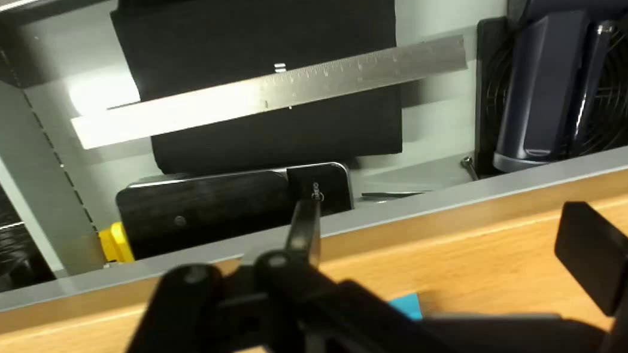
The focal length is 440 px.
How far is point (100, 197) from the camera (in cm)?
42.8
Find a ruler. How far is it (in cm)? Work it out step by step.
Location: (384, 68)
Opposite edges: (76, 133), (465, 51)
Span in the image = √((465 − 76)² + (133 − 51)²) = 398 px
Actual span ≈ 33.5 cm
Distance from the camera = focal length × actual span ÷ span in the image = 440 × 33.5 ÷ 398 = 37.0 cm
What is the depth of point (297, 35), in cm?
34.4
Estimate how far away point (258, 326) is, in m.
0.12
